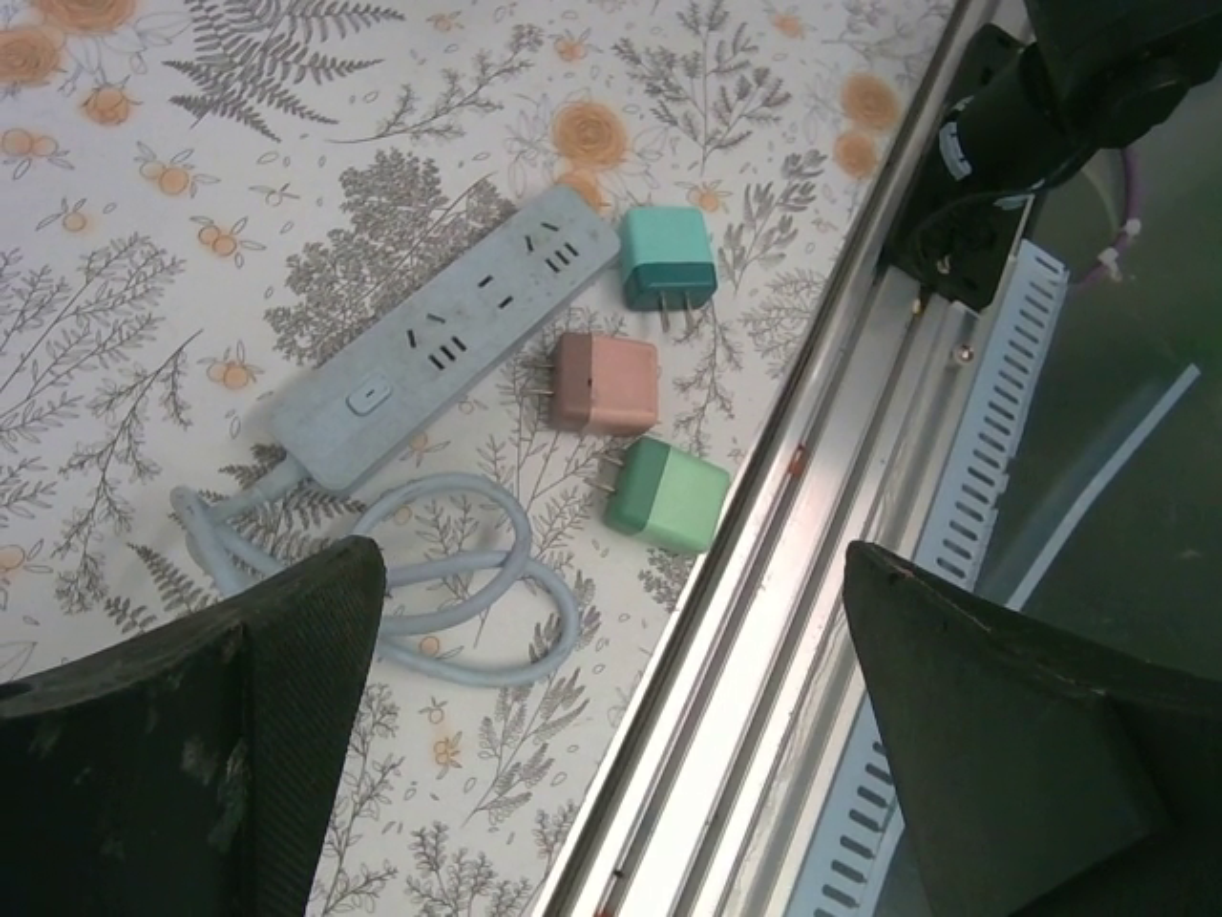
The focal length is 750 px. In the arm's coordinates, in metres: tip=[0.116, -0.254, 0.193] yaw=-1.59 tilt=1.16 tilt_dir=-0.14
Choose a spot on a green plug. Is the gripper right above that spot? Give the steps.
Green plug: at (669, 497)
Where the gripper would land: (506, 617)
Offset right in the image ≈ 0.065 m
Offset up in the image ≈ 0.051 m
Image right, in the arm's axes = (cos(yaw), sin(yaw)) = (cos(-1.59), sin(-1.59)) = (-0.019, -1.000)
Image up, in the arm's axes = (-sin(yaw), cos(yaw)) = (1.000, -0.019)
Move = offset right × image right + offset up × image up = 0.065 × (-0.019, -1.000) + 0.051 × (1.000, -0.019) = (0.050, -0.066) m
Target = tip + move = (0.116, -0.254) + (0.050, -0.066) = (0.166, -0.320) m
Length of the move = √(0.050² + (-0.066)²) = 0.083 m
Lined up (within 0.02 m)? 0.083 ≥ 0.02, so no
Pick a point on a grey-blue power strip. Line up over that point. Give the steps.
Grey-blue power strip: at (350, 415)
Where the gripper would land: (506, 617)
Offset right in the image ≈ -0.069 m
Offset up in the image ≈ 0.076 m
Image right, in the arm's axes = (cos(yaw), sin(yaw)) = (cos(-1.59), sin(-1.59)) = (-0.019, -1.000)
Image up, in the arm's axes = (-sin(yaw), cos(yaw)) = (1.000, -0.019)
Move = offset right × image right + offset up × image up = -0.069 × (-0.019, -1.000) + 0.076 × (1.000, -0.019) = (0.077, 0.068) m
Target = tip + move = (0.116, -0.254) + (0.077, 0.068) = (0.193, -0.186) m
Length of the move = √(0.077² + 0.068²) = 0.103 m
Lined up before the move (within 0.02 m)? 0.103 ≥ 0.02, so no
